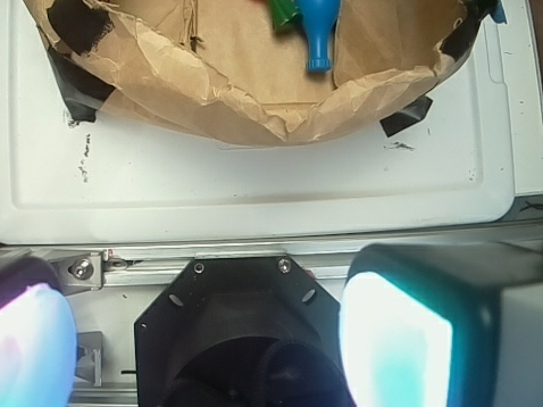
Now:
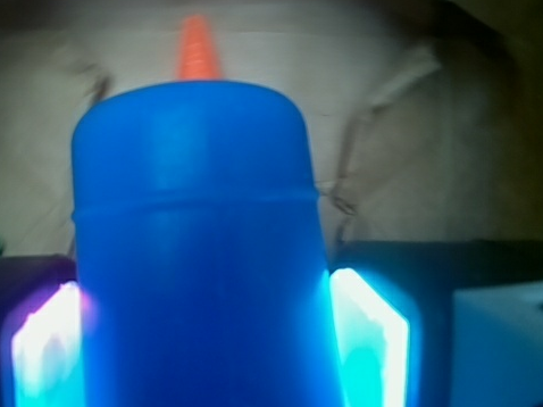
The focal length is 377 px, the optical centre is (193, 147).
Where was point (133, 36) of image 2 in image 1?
out of view
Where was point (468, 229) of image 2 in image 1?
[409, 9]
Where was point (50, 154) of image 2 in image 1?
out of view
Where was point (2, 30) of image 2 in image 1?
out of view
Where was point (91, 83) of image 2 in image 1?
out of view
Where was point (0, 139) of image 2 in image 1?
out of view
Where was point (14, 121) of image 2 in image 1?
out of view
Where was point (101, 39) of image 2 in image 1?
out of view
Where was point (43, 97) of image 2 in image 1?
out of view
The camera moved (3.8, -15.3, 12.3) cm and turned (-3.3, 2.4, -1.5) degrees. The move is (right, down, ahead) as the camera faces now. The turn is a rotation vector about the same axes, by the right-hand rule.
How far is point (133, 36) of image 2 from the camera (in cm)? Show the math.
In image 1: out of view, so can't triangulate
Depth ≈ 16.1 cm
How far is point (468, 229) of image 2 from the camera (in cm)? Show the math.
In image 1: (409, 9)
Lens distortion: too large to triangulate
Depth ≈ 15.5 cm
